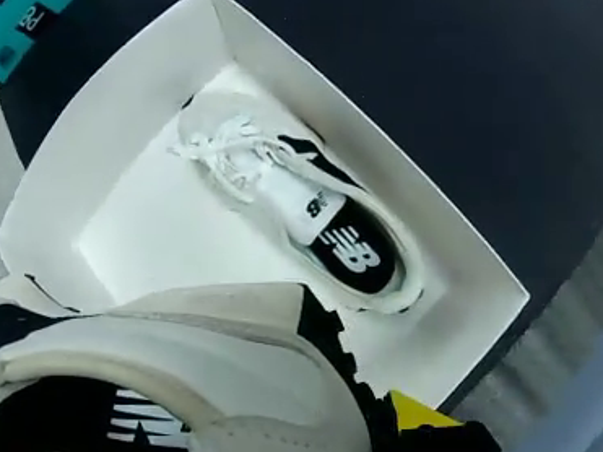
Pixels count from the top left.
- So how far away from us is the point at column 582, row 86 in this picture (cm)? Digits only.
= 35.4
- Estimate the distance that separates the point at column 96, row 332 and the point at column 571, row 56. Give it in cm. Digits only.
= 61.2
- i need the depth for the point at column 173, row 368
Give it in cm. Digits only.
= 6.8
- Would the point at column 571, row 56 be farther from the viewpoint than the point at column 96, row 332?
= yes
- Quick one: depth of the point at column 238, row 272 (cm)? Digits only.
= 36.1
- Find the distance between the point at column 179, row 412 and the camera. Give it in cm. Digits only.
= 6.2
